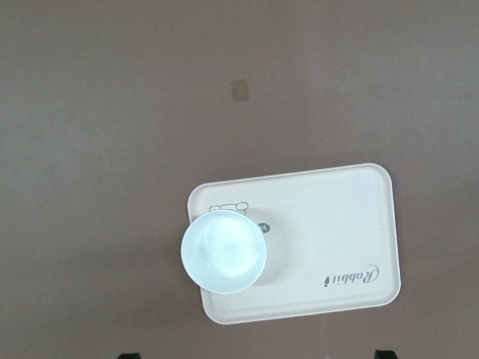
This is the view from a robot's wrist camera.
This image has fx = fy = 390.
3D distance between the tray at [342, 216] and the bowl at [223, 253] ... 19 cm
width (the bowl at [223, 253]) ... 12 cm
